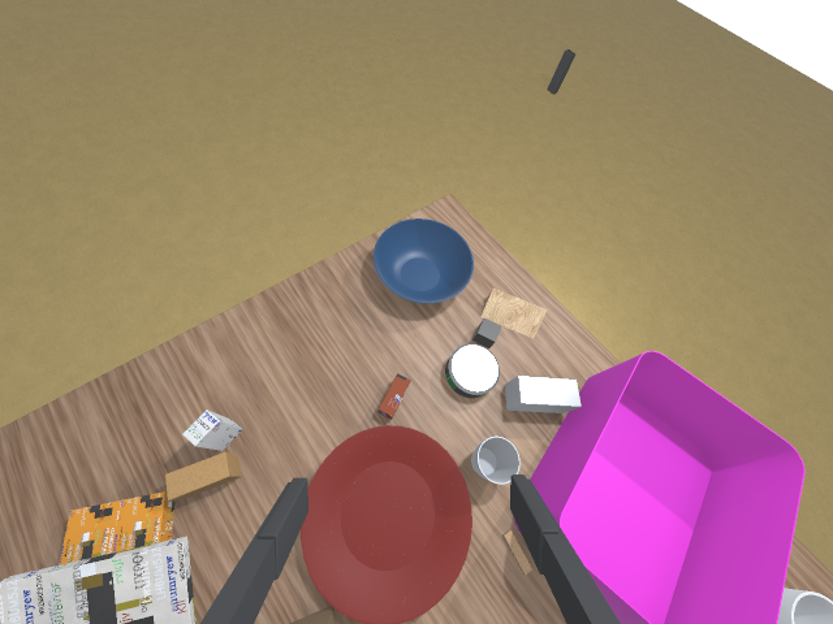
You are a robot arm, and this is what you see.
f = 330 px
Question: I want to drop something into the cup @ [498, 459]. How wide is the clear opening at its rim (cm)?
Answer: 5.6

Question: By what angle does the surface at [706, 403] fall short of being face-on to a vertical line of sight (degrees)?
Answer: 90

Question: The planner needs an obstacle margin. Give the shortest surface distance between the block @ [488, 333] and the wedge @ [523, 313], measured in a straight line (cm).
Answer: 1.7

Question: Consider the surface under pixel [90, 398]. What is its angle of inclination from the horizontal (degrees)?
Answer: 0

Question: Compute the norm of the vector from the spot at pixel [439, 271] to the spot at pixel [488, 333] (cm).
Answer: 16.0

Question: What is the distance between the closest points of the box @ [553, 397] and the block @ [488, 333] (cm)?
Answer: 6.7

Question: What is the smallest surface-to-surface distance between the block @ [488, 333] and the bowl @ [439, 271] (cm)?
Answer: 6.2

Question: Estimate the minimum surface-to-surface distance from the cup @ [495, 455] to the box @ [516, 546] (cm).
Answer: 7.0

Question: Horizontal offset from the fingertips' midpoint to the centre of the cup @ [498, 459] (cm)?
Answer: 15.5

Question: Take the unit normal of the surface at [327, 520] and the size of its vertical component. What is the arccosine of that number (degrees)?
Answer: 23

